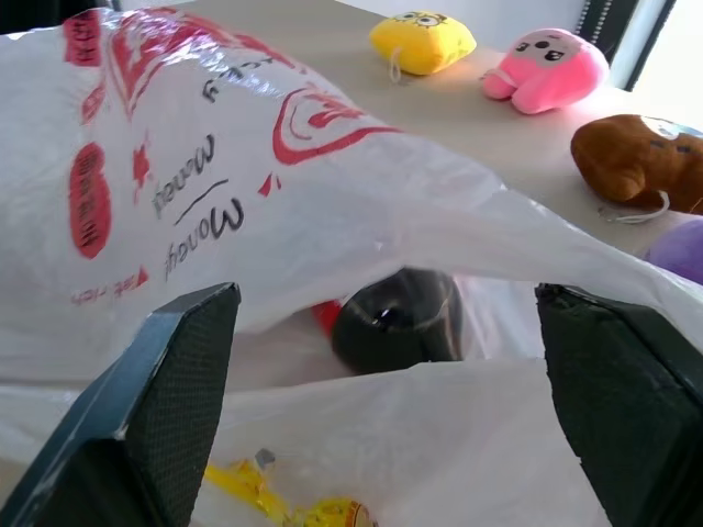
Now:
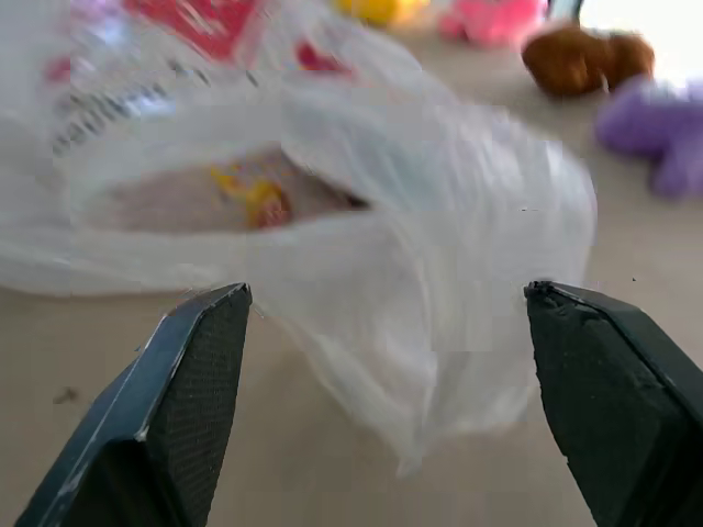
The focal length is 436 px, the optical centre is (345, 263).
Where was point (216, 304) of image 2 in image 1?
on the gripper
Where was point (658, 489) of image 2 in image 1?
on the gripper
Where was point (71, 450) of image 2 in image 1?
on the gripper
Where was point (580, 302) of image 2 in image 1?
on the gripper
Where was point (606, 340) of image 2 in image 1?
on the gripper
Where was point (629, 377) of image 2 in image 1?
on the gripper
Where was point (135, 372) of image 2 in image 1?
on the gripper
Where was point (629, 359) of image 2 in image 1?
on the gripper
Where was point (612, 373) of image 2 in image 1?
on the gripper
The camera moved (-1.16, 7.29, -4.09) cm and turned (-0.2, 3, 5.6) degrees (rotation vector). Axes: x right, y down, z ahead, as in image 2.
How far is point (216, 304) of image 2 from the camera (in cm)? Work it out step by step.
In image 1: it moves with the camera, so can't triangulate
Depth ≈ 8.2 cm
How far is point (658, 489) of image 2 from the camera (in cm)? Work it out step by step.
In image 1: it moves with the camera, so can't triangulate
Depth ≈ 5.9 cm
